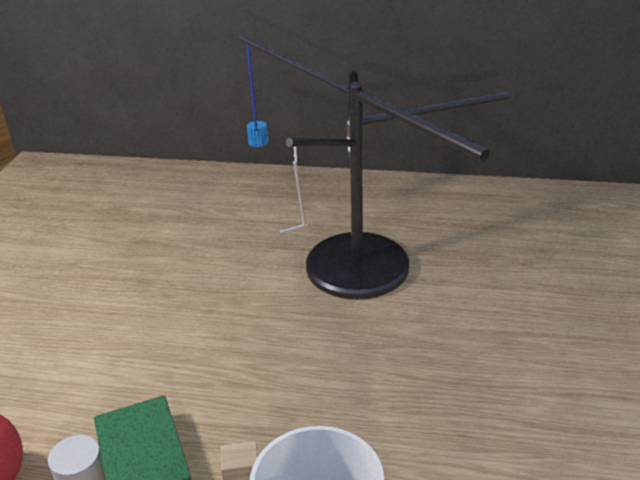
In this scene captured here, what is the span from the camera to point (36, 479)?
65.0 centimetres

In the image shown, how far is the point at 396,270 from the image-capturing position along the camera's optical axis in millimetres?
855

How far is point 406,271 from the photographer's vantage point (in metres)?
0.857

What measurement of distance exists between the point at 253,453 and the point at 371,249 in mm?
332

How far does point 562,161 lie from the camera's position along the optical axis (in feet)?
3.345

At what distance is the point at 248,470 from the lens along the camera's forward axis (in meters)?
0.623

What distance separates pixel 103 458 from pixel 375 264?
375mm

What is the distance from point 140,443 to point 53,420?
0.116m

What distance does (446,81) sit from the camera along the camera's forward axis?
98.4 cm

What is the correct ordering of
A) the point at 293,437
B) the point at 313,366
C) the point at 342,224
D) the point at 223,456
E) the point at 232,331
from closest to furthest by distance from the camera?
1. the point at 293,437
2. the point at 223,456
3. the point at 313,366
4. the point at 232,331
5. the point at 342,224

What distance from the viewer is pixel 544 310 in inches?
31.87

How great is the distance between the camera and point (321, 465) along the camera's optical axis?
554mm

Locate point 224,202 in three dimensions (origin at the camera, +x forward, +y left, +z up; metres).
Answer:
(1.019, 0.130, 0.051)

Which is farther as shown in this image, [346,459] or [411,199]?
[411,199]

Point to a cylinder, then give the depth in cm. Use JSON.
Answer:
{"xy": [76, 459], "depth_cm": 62.9}

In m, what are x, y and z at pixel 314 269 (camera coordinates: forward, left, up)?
(0.863, 0.006, -0.034)

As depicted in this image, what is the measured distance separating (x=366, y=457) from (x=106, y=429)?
0.258m

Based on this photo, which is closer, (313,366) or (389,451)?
(389,451)
